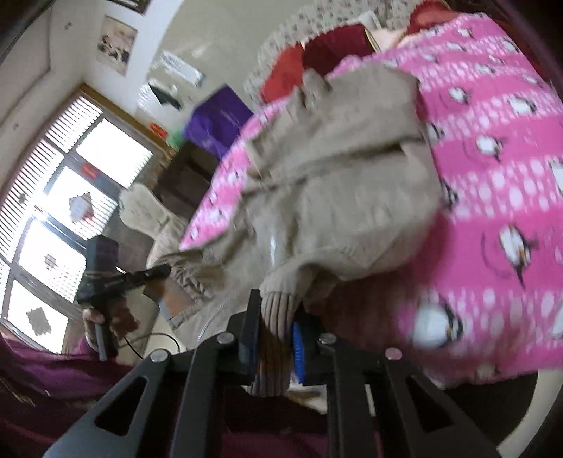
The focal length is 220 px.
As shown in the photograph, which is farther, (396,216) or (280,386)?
(396,216)

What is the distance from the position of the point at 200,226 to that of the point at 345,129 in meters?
0.526

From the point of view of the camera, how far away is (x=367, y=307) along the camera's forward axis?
17.4 cm

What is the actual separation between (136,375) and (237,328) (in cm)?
5.1

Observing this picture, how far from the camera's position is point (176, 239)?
1610mm

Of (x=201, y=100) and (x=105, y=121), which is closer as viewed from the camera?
(x=201, y=100)

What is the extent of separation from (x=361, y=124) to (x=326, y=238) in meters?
0.181

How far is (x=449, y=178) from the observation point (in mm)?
183

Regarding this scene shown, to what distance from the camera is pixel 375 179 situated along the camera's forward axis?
0.240 m

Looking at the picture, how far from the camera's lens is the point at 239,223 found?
432 mm

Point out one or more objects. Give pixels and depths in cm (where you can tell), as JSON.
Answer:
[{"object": "bright window", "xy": [52, 211]}, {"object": "beige jacket", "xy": [337, 197], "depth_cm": 26.8}, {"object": "pink penguin blanket", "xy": [493, 211]}]

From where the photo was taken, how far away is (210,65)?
4.223 ft

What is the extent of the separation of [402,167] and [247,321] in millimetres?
248

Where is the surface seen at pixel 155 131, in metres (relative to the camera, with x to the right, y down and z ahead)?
(-1.583, -1.465, 2.338)

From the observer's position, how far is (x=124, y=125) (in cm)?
212.0

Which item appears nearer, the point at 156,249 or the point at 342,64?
the point at 342,64

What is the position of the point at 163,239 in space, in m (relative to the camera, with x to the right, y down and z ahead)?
(-0.890, -0.006, 1.619)

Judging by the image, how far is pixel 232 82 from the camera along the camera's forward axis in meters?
1.416
